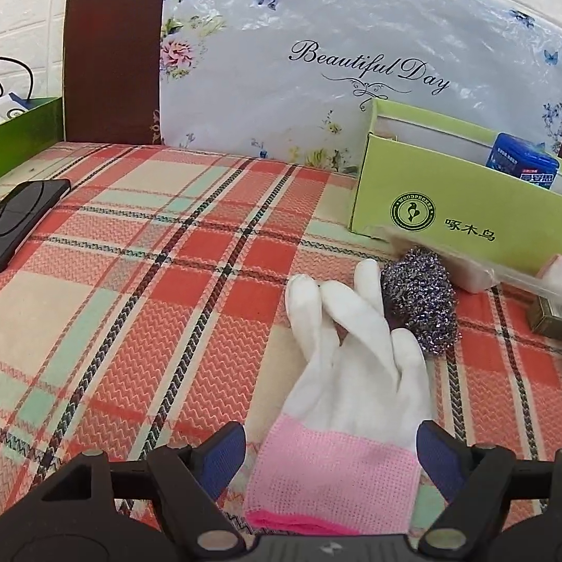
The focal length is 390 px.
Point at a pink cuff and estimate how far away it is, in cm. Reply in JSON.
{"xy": [338, 480], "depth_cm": 16.5}
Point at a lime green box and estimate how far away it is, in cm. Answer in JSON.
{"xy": [482, 215], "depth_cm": 28.6}
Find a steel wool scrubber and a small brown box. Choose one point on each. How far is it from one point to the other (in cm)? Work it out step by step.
Steel wool scrubber: at (422, 301), depth: about 21.9 cm
Small brown box: at (552, 317), depth: about 26.2 cm
Gap across the image: about 11.7 cm
Depth gap = 26.2 - 21.9 = 4.3 cm
Total distance = sqrt(gap across the image^2 + depth gap^2) = sqrt(11.7^2 + 4.3^2) = 12.5 cm
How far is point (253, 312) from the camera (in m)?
0.24
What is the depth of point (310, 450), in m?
0.17
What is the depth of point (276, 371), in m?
0.21
